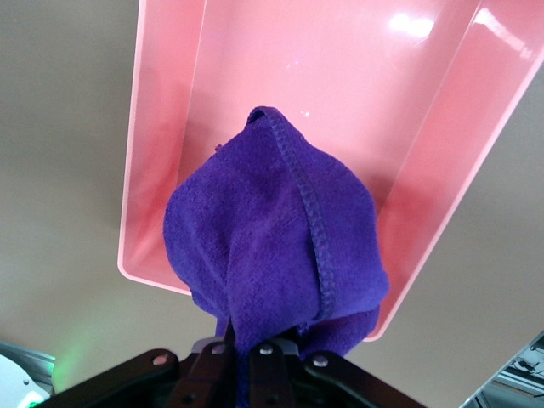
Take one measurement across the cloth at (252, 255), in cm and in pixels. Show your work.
Real size ~ 9.9 cm
Opposite edges: (187, 287), (372, 199)
Apparent size = sqrt((372 - 187)**2 + (287 - 199)**2) = 205 px
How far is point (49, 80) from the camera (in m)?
0.32
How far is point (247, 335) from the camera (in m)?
0.12
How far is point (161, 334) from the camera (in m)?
0.45
